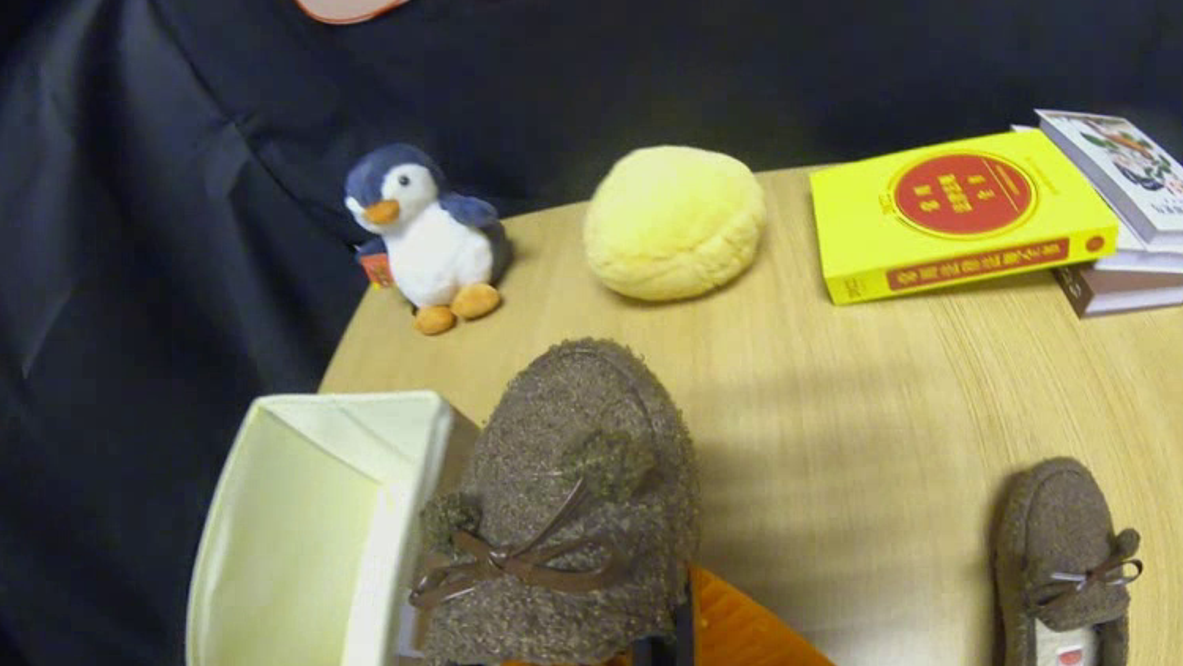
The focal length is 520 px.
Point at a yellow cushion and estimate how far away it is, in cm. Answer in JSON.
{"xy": [674, 223], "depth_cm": 40.9}
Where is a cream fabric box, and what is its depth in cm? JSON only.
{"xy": [313, 562], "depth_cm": 32.1}
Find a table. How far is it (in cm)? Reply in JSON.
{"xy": [873, 436], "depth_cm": 36.2}
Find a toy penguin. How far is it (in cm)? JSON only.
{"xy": [426, 234], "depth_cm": 48.3}
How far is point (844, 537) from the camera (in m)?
0.321
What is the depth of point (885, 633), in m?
0.270
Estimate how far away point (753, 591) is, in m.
0.313
